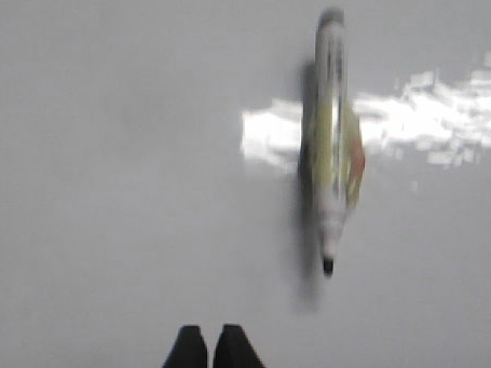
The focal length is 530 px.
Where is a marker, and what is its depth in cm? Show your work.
Location: (336, 152)
Endpoints: (307, 144), (360, 139)
Size in the image = sqrt((360 - 307)**2 + (144 - 139)**2) = 53 px
Real size ~ 2.6 cm
Depth = focal length * real size / size in the image = 530 * 2.6 / 53 = 26.0 cm
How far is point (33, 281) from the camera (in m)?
0.26
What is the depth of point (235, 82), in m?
0.30
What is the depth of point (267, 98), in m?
0.29
